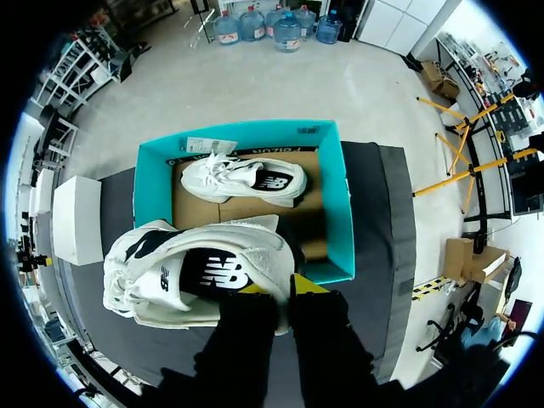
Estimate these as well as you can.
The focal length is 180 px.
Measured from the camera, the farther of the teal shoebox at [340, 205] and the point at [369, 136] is the point at [369, 136].
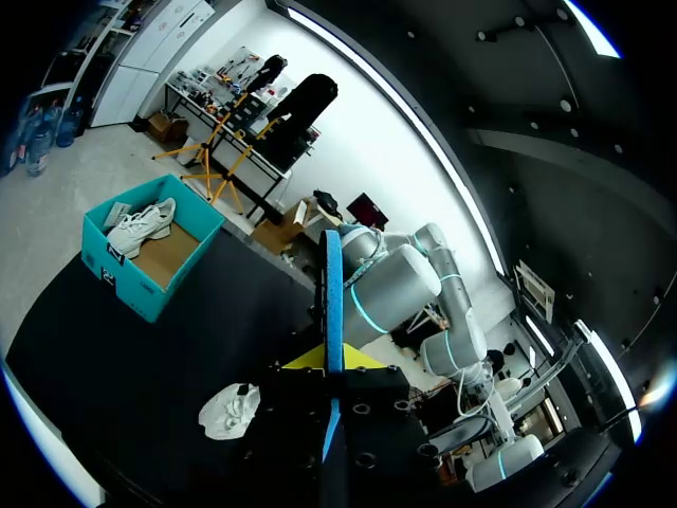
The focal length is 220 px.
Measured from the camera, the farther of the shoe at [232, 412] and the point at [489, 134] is the point at [489, 134].
